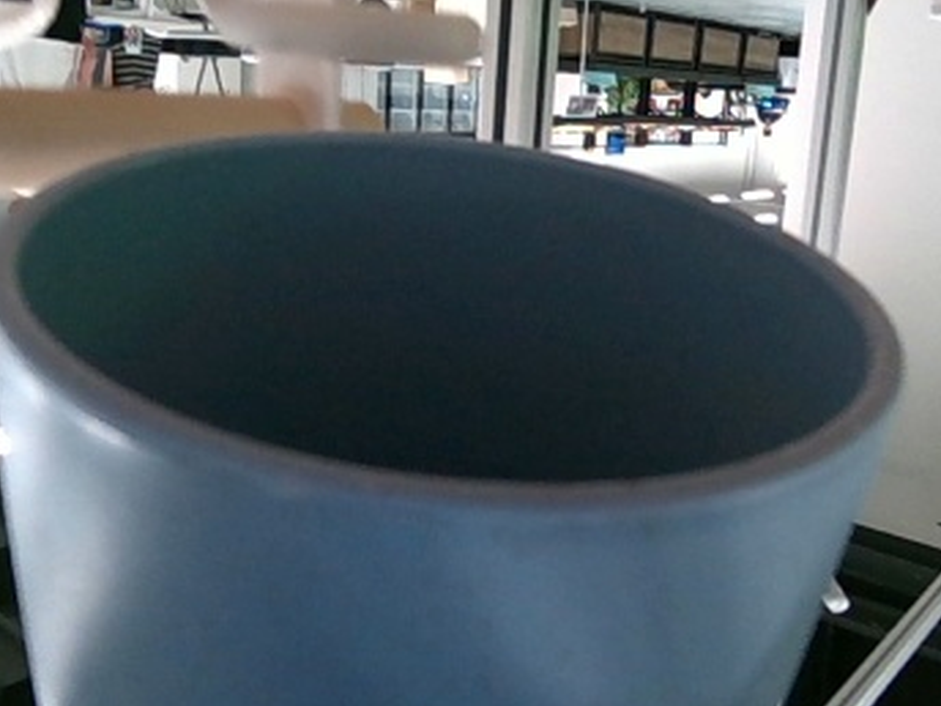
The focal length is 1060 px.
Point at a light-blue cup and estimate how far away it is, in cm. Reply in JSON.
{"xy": [504, 630], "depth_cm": 7.4}
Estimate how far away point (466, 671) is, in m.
0.076
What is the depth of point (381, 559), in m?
0.072
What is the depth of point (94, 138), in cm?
13.5
